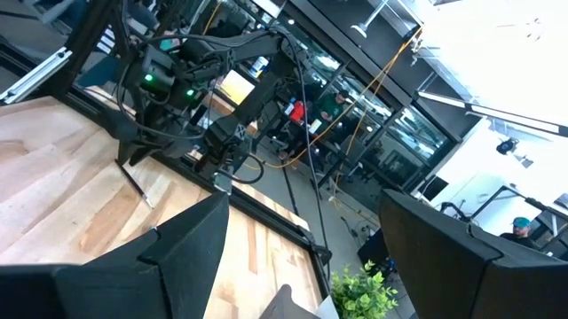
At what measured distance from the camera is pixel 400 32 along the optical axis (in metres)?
3.977

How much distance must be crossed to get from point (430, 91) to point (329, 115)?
5.092 ft

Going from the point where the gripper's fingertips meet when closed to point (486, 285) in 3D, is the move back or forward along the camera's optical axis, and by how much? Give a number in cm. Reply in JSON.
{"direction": "back", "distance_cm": 5.2}

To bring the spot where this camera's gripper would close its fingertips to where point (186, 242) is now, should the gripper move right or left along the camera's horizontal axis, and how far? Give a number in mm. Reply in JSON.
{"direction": "left", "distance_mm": 34}

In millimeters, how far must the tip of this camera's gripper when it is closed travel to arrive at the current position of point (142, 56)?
431

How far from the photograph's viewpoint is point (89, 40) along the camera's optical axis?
57.3 cm

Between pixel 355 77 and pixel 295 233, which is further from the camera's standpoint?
pixel 355 77

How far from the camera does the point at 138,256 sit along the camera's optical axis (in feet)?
0.199

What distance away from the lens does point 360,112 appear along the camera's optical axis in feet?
13.811

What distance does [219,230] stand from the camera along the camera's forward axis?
9.4cm

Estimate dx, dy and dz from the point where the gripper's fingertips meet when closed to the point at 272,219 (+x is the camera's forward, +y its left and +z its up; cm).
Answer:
(69.5, 3.7, -15.3)

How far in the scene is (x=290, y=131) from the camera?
432.6 centimetres

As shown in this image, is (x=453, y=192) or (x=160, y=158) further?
(x=453, y=192)

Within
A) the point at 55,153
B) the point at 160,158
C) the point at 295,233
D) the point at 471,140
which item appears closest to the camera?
the point at 55,153

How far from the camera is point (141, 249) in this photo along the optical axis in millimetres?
64

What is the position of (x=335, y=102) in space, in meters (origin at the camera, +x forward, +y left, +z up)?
(4.145, -0.754, 0.795)

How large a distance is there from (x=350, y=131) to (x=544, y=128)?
7.479 feet

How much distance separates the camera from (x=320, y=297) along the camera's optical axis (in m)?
0.663

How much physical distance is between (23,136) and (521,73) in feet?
14.631

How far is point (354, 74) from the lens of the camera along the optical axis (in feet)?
13.395

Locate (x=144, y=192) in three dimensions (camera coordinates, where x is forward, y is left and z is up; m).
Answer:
(0.548, 0.264, -0.067)

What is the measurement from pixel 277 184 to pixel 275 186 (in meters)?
0.083

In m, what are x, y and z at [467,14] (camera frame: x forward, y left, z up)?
(3.353, -2.172, 1.683)

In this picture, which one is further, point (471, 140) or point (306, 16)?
point (471, 140)

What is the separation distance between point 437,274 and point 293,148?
4348 millimetres

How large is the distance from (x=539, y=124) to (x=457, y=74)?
1.223 meters

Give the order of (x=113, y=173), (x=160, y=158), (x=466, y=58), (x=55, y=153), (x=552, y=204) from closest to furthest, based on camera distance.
(x=55, y=153)
(x=113, y=173)
(x=160, y=158)
(x=552, y=204)
(x=466, y=58)
